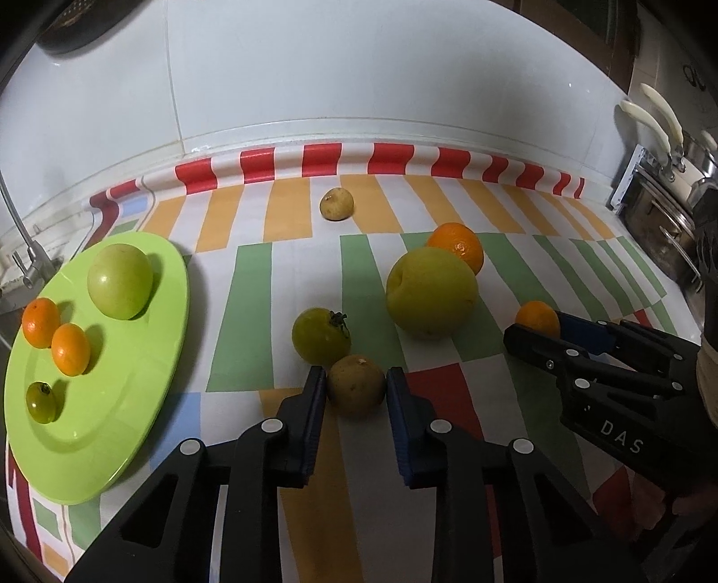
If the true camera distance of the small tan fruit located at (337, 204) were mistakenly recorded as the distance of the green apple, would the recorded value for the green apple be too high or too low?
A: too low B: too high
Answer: B
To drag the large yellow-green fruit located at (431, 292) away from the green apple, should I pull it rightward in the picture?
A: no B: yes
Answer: B
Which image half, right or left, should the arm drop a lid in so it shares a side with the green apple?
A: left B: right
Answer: A
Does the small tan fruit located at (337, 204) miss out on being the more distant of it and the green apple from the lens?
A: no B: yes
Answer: A
